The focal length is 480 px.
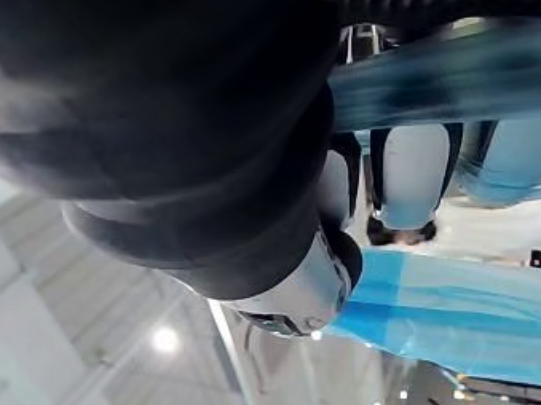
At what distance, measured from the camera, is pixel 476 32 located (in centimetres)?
9.1

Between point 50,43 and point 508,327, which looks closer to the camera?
point 50,43

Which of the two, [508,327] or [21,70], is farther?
[508,327]

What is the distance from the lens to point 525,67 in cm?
9.4

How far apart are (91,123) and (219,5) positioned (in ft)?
0.070

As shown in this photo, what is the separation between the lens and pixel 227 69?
0.171 ft

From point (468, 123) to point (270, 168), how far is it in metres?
0.075

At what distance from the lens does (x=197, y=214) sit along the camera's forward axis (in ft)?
0.245

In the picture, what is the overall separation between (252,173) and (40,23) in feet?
0.088

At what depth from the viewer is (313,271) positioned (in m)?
0.101

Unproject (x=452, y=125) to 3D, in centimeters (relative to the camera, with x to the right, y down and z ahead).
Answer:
(4.3, -1.8, 11.0)

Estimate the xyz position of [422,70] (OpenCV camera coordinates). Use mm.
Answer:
(31, -26, 97)

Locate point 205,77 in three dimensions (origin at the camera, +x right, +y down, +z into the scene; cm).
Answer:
(-0.6, -1.3, 5.2)

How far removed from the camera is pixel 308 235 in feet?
0.295

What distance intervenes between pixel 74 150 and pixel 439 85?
7.2 cm

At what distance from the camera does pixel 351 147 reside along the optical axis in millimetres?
114

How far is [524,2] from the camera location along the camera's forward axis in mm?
69

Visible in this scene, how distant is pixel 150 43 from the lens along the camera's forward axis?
0.168 ft

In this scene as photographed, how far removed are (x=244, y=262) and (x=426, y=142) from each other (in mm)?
54
